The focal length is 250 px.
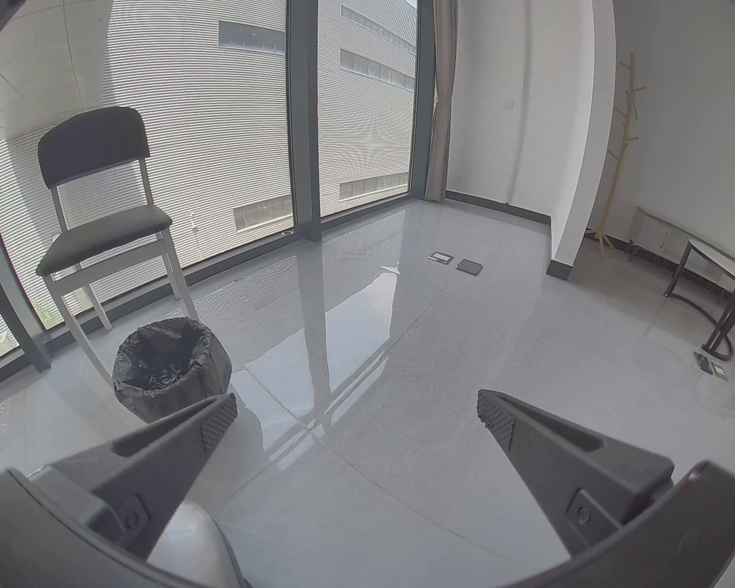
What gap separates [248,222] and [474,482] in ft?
4.713

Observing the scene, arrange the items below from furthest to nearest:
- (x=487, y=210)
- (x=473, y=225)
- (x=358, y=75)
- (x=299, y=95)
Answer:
(x=487, y=210) → (x=473, y=225) → (x=358, y=75) → (x=299, y=95)

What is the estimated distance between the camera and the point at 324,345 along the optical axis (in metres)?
0.817

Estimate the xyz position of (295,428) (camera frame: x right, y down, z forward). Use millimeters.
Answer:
(-176, 337, 580)

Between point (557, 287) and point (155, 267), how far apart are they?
2.002 metres

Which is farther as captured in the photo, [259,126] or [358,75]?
[358,75]

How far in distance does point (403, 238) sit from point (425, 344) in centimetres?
92.3

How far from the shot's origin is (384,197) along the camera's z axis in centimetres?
222.2

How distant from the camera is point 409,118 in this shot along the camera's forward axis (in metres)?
2.065

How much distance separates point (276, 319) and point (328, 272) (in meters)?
0.392

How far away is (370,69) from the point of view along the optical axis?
1442mm

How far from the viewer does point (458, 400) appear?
66.5cm

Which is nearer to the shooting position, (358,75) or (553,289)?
(553,289)

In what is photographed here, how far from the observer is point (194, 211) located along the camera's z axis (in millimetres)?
991

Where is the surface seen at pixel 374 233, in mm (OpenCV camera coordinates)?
(46, -397, 1641)

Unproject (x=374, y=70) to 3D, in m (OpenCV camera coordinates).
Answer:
(0.072, -1.654, 1.471)

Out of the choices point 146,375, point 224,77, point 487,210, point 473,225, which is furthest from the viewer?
point 487,210

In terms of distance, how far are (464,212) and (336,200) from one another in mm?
1221

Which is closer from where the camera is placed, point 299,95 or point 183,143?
point 183,143

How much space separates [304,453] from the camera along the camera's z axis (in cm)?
52.9

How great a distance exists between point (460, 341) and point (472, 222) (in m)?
1.461

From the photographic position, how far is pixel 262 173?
47.47 inches

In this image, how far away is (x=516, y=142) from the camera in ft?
6.445
